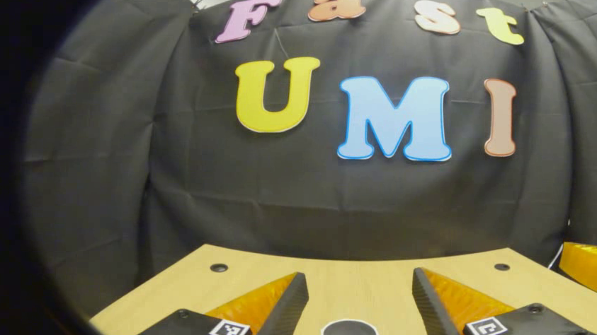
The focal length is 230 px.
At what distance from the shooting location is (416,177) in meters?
0.620

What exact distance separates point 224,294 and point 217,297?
21 mm

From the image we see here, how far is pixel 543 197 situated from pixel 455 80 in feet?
1.825

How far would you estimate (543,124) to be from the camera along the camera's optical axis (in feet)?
1.296

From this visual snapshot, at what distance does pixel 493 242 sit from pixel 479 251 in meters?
0.072

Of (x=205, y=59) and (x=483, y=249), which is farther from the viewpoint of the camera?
(x=205, y=59)

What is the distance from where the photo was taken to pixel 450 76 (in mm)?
562

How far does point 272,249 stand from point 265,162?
334mm

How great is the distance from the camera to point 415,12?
22.69 inches

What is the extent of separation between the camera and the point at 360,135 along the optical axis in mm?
642

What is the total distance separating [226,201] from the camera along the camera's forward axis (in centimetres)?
78.0

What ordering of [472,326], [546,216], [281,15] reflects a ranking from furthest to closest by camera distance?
[281,15] > [546,216] > [472,326]

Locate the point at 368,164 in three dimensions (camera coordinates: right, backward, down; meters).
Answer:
(0.209, -0.657, -0.011)

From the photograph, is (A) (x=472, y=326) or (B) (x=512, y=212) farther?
(B) (x=512, y=212)

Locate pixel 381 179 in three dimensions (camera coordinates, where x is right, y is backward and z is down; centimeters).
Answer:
(24.8, -64.8, 4.2)

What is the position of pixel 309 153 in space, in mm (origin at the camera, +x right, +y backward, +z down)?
(32, -703, -51)

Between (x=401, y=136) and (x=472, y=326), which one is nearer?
(x=472, y=326)

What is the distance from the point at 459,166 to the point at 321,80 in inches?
21.37

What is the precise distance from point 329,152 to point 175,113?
67.1cm

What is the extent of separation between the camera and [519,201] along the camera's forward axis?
0.475 meters

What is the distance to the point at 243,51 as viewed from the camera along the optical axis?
75.2 centimetres

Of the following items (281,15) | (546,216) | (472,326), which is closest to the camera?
(472,326)

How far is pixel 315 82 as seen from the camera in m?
0.684
